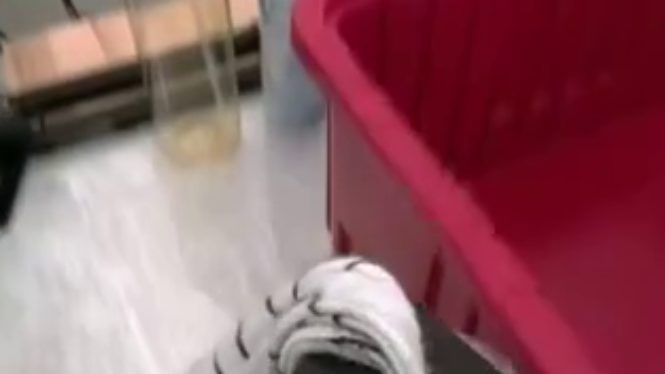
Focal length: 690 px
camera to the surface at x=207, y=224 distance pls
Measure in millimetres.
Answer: 551 millimetres
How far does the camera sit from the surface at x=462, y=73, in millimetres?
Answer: 459 millimetres
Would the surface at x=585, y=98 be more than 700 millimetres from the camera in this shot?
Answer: no
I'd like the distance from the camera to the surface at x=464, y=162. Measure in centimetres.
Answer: 53.5 centimetres
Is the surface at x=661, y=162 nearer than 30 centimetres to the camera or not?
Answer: no
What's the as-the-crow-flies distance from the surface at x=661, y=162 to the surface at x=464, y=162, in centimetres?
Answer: 18.4 centimetres
